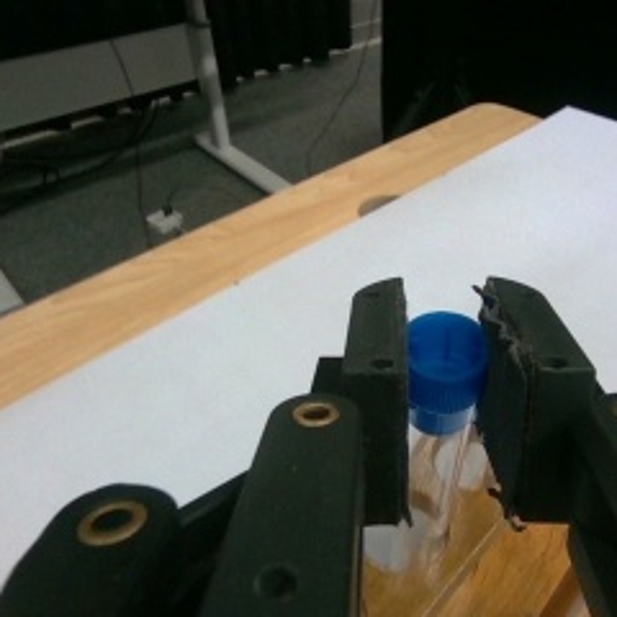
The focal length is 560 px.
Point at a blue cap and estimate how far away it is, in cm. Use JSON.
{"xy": [448, 350], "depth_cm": 10.0}
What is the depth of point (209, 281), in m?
0.377
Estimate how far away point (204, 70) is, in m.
1.586
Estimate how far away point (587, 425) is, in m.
0.073
